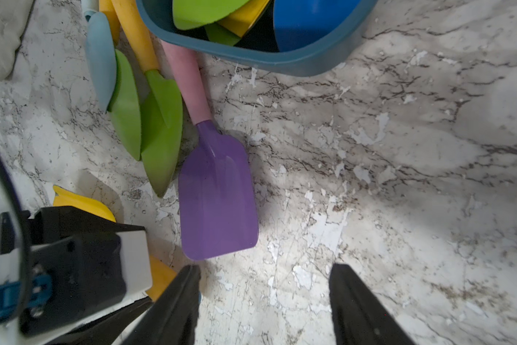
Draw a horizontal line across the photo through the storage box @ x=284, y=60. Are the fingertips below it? Yes.
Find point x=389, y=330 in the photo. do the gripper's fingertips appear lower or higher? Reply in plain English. The gripper's fingertips are higher in the photo.
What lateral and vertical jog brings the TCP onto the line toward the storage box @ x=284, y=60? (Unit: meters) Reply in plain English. Roughly 0.012 m right and 0.067 m up.
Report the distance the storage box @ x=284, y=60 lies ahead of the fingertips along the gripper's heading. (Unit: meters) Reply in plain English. Still 0.065 m.
